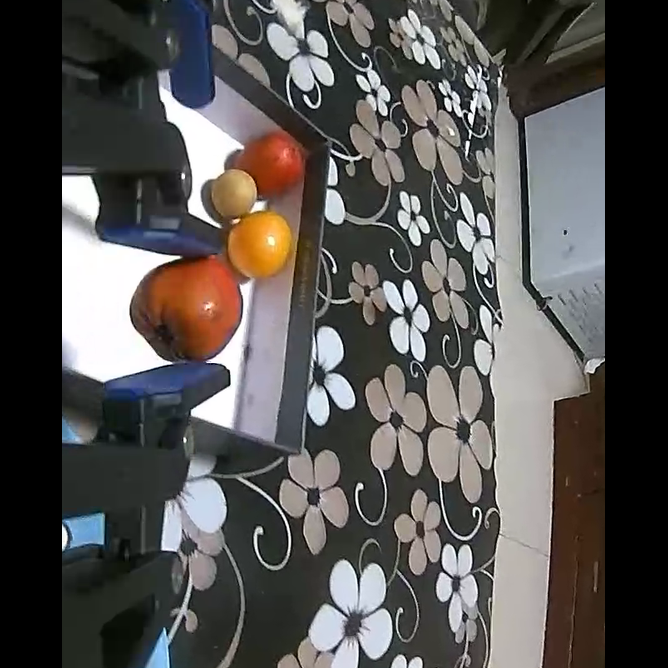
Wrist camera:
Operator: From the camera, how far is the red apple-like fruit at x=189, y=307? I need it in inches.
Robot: 5.3 in.
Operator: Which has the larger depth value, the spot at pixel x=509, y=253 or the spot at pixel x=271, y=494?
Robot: The spot at pixel x=509, y=253.
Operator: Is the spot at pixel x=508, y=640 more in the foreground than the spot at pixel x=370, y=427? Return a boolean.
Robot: False
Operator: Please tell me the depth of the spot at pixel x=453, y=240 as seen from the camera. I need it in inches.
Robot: 20.3 in.
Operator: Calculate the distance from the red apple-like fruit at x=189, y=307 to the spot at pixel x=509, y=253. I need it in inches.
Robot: 71.0 in.
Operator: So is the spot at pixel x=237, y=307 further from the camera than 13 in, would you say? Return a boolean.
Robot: False
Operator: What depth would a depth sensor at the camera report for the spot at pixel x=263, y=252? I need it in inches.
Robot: 11.5 in.
